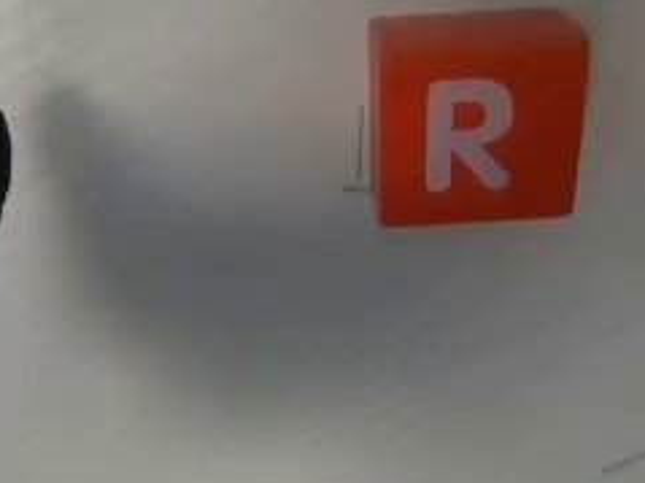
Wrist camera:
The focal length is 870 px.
(1) Along the viewing direction, how far away is the point at x=479, y=141? Use inches.
Solution: The camera's distance to the point at x=479, y=141 comes out to 4.9 inches.
(2) The point at x=632, y=263 — depth? Use inches.
Solution: The estimated depth of the point at x=632, y=263 from the camera is 6.2 inches.
(3) Give me the range from the camera to the point at x=395, y=198. Use inches.
Solution: The depth of the point at x=395, y=198 is 5.1 inches.
(4) What's nearer the camera in this picture, the point at x=192, y=281 or the point at x=430, y=17?
Solution: Comparing the point at x=192, y=281 with the point at x=430, y=17, the nearer to the camera is the point at x=430, y=17.
